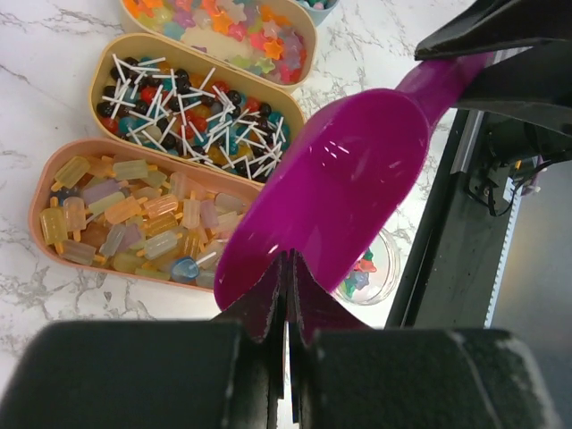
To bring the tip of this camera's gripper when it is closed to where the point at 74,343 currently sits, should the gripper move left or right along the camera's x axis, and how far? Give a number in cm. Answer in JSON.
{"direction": "left", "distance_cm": 1.9}

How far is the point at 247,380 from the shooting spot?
0.145 feet

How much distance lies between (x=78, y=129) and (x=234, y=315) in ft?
0.986

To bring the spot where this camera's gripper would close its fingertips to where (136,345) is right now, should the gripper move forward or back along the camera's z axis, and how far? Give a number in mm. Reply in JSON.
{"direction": "back", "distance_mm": 116}

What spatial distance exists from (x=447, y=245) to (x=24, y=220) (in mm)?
468

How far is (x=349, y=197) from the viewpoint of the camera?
0.166m

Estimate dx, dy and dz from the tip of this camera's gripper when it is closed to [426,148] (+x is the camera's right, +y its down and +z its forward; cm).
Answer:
(6.4, -4.9, 1.1)

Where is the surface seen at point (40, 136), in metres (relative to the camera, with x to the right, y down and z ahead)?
(-0.212, -0.067, 0.294)

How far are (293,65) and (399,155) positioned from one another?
258mm

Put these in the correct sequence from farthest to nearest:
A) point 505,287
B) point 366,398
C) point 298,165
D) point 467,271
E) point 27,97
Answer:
point 505,287 → point 467,271 → point 27,97 → point 298,165 → point 366,398

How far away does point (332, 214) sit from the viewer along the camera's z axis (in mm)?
165

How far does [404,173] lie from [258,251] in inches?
3.05

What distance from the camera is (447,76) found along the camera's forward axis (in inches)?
6.49

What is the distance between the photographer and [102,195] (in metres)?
0.285

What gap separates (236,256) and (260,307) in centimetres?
5.1

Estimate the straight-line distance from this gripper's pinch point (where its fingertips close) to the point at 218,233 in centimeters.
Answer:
19.2

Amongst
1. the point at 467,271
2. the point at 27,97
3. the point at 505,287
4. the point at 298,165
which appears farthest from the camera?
the point at 505,287

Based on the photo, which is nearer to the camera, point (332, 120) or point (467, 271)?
point (332, 120)

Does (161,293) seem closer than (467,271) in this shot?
Yes

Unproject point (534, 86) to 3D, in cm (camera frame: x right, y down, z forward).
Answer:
(10.1, -5.4, 14.5)

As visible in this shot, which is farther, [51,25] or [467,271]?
[467,271]

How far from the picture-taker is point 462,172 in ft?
1.633

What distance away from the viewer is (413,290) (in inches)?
17.44

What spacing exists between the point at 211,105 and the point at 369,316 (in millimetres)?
290

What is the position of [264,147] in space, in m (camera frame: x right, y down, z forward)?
(-0.026, -0.068, 0.355)

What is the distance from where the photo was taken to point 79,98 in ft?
1.014

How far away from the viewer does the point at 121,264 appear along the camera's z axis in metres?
0.286
